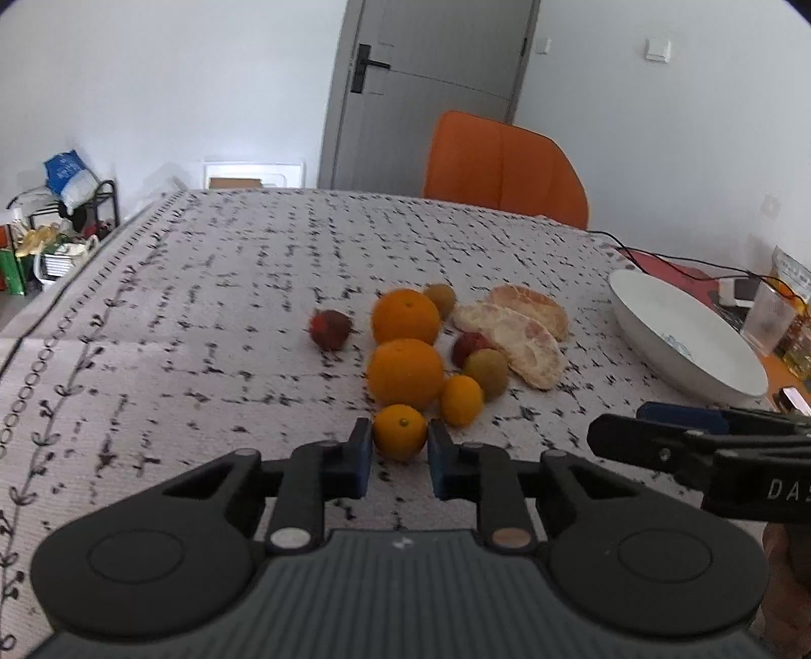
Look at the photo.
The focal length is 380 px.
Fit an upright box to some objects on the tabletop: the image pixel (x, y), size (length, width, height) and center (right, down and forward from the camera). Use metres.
orange: [462, 398], [0.021, 0.019, 0.019], [0.028, 0.038, 0.188] m

